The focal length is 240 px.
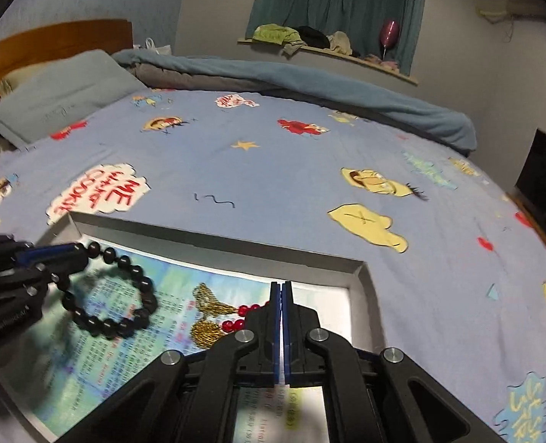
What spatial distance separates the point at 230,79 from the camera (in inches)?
33.28

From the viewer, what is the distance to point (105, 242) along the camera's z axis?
19.2 cm

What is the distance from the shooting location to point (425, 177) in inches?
16.95

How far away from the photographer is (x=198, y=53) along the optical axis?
5.648 feet

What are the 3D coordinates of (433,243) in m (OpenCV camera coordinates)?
(0.207, 0.026, 0.252)

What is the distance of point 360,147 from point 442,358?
47.0 centimetres

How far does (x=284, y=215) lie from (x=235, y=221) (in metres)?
0.055

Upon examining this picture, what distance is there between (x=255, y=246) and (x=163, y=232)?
7.8 cm

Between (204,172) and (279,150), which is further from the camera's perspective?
(279,150)

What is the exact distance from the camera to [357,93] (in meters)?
0.825

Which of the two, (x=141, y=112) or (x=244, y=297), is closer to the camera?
(x=244, y=297)

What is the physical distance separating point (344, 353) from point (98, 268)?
0.213 metres

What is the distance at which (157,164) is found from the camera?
0.332 meters

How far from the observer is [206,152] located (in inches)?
15.01

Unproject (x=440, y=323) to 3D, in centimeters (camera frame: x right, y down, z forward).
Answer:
(15.3, 9.2, 15.9)

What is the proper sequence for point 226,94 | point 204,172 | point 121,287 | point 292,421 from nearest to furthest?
point 292,421
point 121,287
point 204,172
point 226,94

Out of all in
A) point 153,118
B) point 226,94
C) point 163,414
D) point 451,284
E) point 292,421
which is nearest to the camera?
point 163,414

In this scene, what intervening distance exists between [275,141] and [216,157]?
14.2 centimetres

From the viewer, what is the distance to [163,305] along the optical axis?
157 millimetres

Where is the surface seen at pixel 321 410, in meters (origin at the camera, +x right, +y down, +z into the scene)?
(0.029, 0.115, 0.107)

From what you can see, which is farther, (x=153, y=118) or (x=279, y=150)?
(x=153, y=118)

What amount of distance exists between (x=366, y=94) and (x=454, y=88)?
5.175 ft

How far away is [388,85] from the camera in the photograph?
5.407 feet
